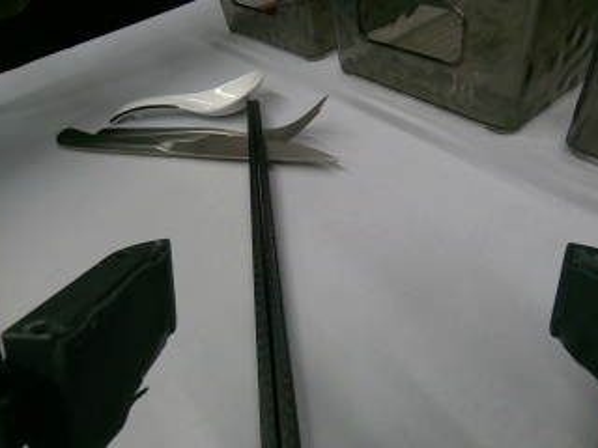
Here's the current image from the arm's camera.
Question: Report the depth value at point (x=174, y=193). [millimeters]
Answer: 248 millimeters.

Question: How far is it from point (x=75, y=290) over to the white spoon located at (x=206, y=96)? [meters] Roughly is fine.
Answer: 0.26 meters.

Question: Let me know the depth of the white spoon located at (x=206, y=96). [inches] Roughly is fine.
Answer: 12 inches.

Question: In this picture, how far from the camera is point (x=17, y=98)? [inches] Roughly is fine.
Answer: 16 inches.

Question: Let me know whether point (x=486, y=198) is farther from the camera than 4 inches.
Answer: Yes.

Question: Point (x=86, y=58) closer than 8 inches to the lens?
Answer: No.

